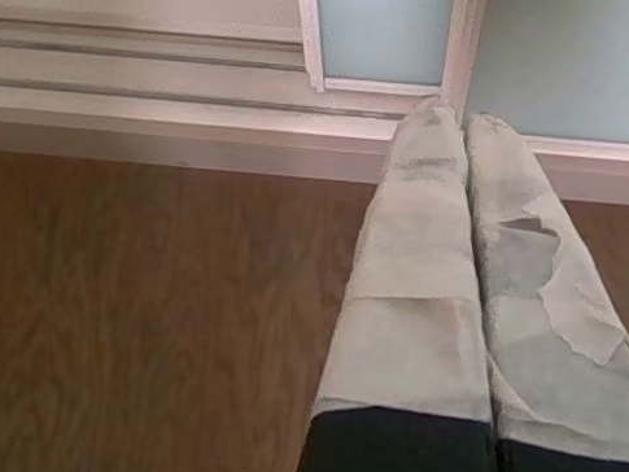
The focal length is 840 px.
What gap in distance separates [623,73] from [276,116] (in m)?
0.302

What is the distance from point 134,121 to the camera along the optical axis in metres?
0.757

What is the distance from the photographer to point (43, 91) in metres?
0.768

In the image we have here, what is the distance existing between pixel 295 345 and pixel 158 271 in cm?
14.2

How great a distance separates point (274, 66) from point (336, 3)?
14.7cm

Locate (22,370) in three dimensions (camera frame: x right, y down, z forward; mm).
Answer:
(-247, 114, 751)

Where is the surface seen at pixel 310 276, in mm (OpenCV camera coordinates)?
(-1, 36, 771)

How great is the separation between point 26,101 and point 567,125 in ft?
1.557

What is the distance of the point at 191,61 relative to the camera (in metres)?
0.775

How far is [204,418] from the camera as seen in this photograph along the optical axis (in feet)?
2.389

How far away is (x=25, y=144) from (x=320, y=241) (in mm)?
295

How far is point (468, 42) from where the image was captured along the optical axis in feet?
1.914

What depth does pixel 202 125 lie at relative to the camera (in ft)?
2.477

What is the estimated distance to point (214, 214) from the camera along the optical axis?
0.798 m

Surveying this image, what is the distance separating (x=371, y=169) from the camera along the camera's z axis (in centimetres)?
77.0

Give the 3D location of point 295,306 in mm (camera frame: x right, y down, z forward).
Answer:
(-14, 62, 761)

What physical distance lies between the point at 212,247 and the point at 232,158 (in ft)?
0.278

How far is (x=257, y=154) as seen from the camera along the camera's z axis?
2.582 feet
